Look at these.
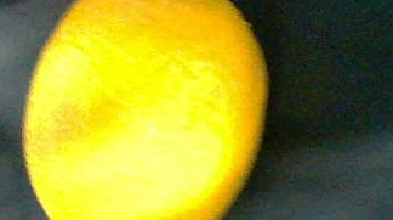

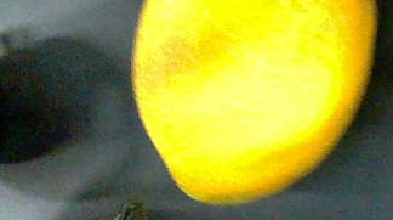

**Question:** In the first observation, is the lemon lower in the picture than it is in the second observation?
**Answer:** Yes

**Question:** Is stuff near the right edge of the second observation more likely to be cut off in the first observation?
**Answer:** No

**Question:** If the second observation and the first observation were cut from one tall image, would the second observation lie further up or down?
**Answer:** Down

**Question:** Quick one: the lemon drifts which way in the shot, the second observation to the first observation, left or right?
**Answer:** Left

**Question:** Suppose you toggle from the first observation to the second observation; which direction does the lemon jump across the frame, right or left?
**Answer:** Right

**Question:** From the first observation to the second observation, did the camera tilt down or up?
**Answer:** Down

